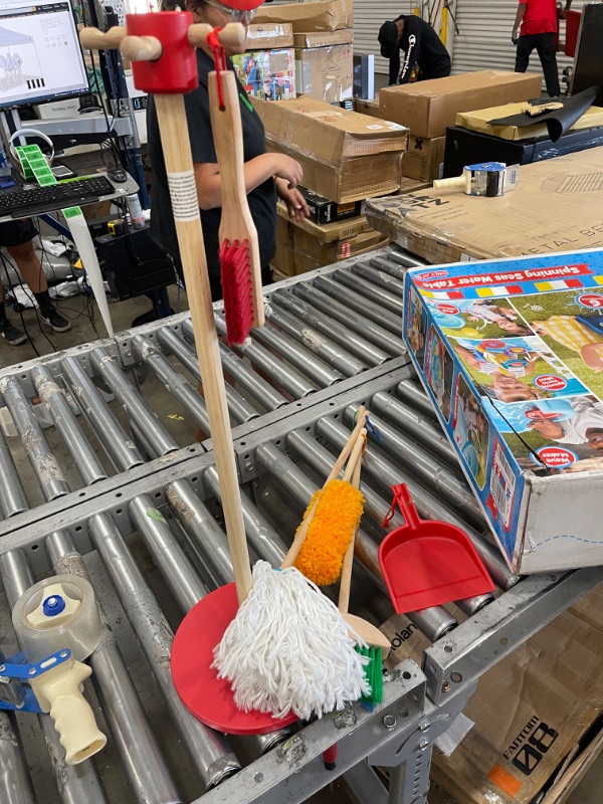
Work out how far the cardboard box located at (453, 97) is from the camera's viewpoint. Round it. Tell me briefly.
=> Around 2.8 m.
